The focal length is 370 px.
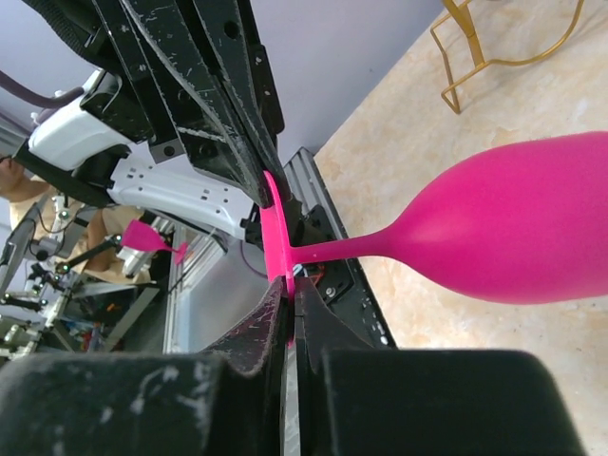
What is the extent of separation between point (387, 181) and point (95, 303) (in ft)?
11.063

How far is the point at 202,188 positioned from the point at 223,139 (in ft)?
1.124

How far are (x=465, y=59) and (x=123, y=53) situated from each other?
1.712ft

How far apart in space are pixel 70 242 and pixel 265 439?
0.921 metres

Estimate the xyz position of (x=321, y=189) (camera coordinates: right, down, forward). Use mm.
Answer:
(33, -77, 690)

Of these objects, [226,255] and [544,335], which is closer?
[544,335]

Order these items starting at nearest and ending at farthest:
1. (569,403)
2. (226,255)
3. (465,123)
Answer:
1. (569,403)
2. (465,123)
3. (226,255)

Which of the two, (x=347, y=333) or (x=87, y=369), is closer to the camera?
(x=87, y=369)

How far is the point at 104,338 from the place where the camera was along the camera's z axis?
10.901ft

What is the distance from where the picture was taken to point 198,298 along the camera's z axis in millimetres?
909

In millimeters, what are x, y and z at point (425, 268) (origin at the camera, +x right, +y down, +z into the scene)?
(52, 16, 161)

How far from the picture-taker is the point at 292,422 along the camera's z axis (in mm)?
91

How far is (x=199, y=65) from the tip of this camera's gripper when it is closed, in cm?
10.0

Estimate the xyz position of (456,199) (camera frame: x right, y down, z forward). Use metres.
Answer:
(0.063, -0.013, 0.154)

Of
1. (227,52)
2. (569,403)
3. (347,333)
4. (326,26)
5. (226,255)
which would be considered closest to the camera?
(347,333)

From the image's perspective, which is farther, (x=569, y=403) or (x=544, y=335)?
(x=544, y=335)

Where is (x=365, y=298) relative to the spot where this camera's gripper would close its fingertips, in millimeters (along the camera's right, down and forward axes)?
(86, 70, 348)

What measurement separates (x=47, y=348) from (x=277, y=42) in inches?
133.12

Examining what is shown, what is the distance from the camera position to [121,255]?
4.538 feet

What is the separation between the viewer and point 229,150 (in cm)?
18.1

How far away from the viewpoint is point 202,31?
16.5cm

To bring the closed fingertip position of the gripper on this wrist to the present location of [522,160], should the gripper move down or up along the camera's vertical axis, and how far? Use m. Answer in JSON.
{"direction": "up", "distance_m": 0.049}

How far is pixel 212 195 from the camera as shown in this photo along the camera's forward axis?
0.511 meters

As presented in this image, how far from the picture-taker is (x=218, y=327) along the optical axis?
771mm

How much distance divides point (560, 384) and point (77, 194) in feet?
1.869

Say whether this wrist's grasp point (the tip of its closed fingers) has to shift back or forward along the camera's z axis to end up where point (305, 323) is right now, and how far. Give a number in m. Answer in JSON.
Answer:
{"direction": "back", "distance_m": 0.055}

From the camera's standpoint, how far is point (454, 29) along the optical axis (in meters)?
0.594
